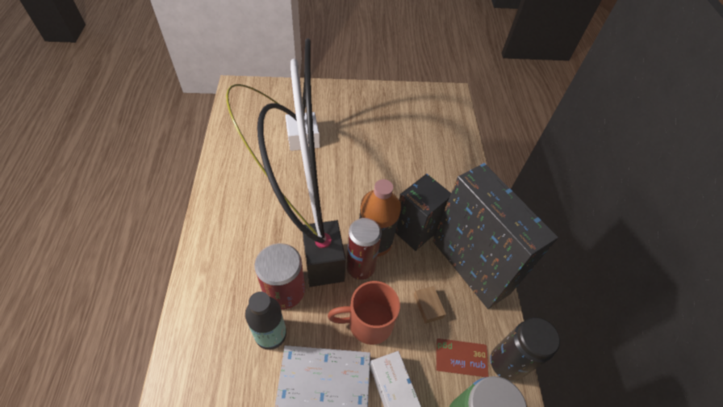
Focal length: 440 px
<question>what depth is the block at (429, 304) at
A. 0.758 m B. 0.354 m</question>
<answer>A. 0.758 m</answer>
<question>Tell me by how much the point at (410, 279) is farther from the camera than the can at (281, 274).
A. 0.128 m B. 0.321 m C. 0.080 m D. 0.203 m</question>
<answer>A. 0.128 m</answer>
<question>How far is the jar at (524, 349) from me, looking through this camera?
A. 0.868 m B. 0.428 m C. 0.610 m</question>
<answer>C. 0.610 m</answer>
<question>So how far away from us is the point at (258, 293) in this picture?
A. 2.318 m B. 0.324 m C. 0.624 m D. 1.202 m</question>
<answer>C. 0.624 m</answer>
<question>depth check: the bottle at (265, 320) beyond the point at (446, 236)?
A. Yes B. No</question>
<answer>B. No</answer>
